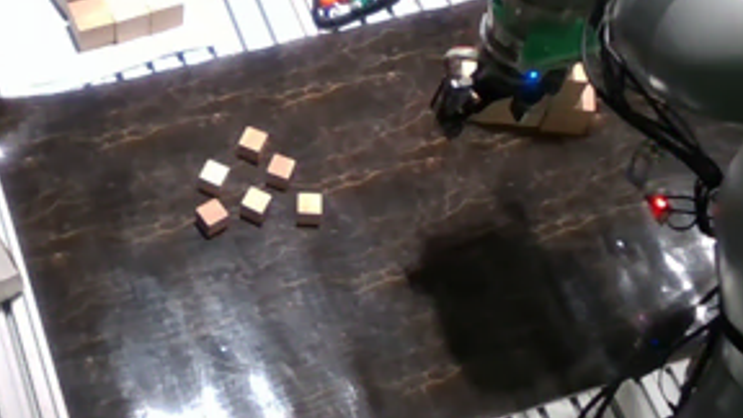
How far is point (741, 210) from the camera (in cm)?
73.8
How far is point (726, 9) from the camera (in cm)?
82.4
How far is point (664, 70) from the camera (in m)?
0.86
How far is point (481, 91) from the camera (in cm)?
124.8
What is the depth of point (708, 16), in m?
0.83
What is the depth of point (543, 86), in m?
1.31
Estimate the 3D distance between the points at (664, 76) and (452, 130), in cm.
45.3
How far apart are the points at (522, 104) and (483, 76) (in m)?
0.12
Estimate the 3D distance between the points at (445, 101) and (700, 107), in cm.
41.7
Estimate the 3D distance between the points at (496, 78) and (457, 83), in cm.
4.3
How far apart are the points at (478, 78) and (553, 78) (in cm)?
10.0
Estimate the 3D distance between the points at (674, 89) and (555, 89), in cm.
43.7
